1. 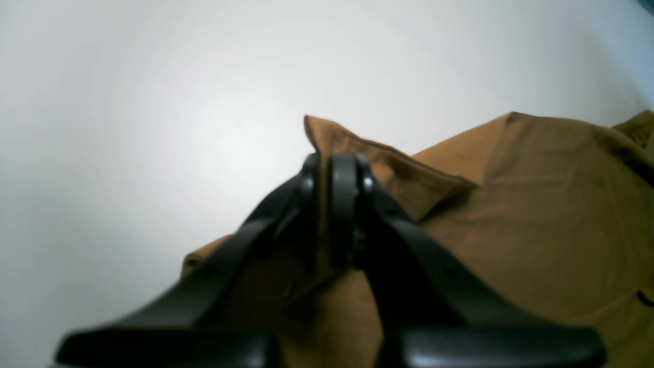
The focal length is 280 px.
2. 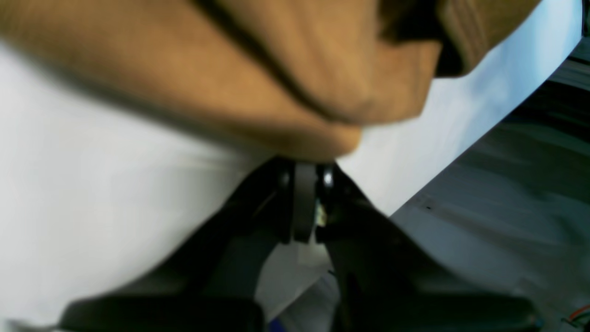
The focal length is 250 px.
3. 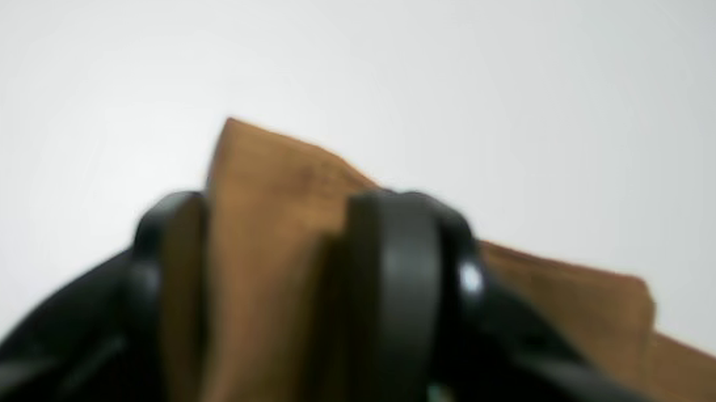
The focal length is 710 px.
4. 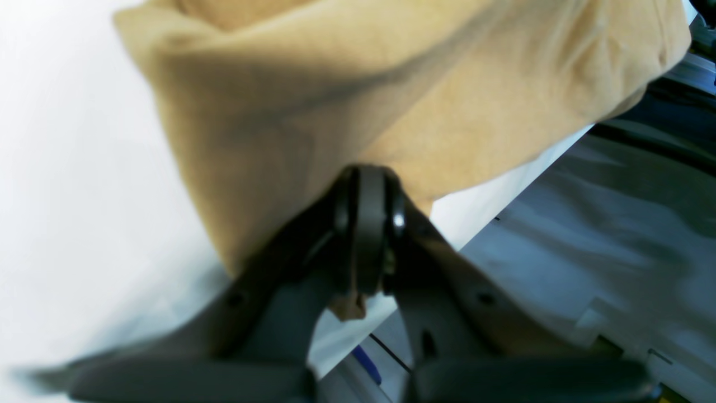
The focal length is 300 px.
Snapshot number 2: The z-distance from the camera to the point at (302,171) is 9.2cm.
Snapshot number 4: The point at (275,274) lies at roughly 7.1cm from the camera.
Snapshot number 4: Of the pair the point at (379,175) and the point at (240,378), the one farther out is the point at (379,175).
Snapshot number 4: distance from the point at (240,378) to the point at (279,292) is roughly 2.8cm
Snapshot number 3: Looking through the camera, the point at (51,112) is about 13.0cm away.
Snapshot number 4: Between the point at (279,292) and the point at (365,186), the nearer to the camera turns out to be the point at (279,292).
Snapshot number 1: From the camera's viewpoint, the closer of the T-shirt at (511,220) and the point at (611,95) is the T-shirt at (511,220).
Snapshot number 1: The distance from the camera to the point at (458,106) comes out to 24.0cm.
